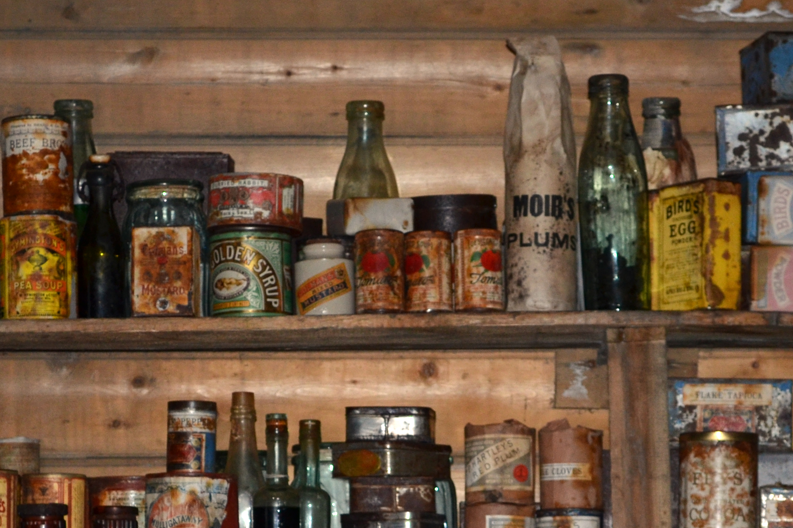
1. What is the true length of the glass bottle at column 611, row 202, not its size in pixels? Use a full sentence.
At full length, the glass bottle at column 611, row 202 measures close to 0.9 feet.
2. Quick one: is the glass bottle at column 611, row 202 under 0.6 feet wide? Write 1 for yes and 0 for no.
1
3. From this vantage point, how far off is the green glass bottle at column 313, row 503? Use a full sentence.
Looking through the camera, the green glass bottle at column 313, row 503 is about 8.0 feet away.
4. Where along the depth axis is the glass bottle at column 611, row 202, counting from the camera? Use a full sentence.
In camera coordinates, the glass bottle at column 611, row 202 has a depth of 8.0 feet.
